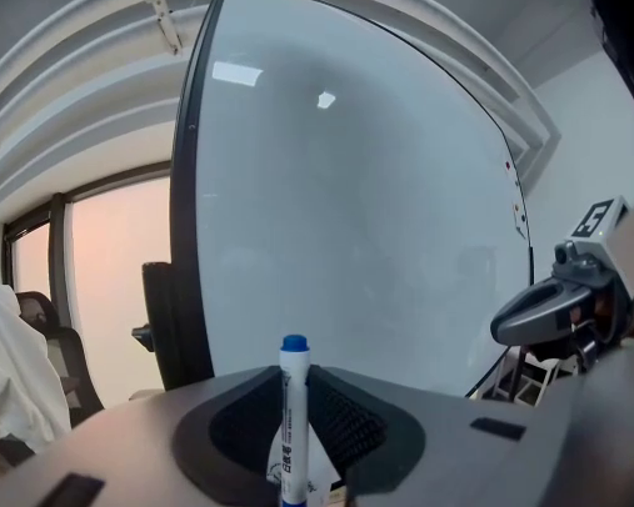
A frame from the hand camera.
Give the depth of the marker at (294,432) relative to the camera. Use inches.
~3.3 inches
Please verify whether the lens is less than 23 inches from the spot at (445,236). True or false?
true
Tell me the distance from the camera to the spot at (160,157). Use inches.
~29.9 inches
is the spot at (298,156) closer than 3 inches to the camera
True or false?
false
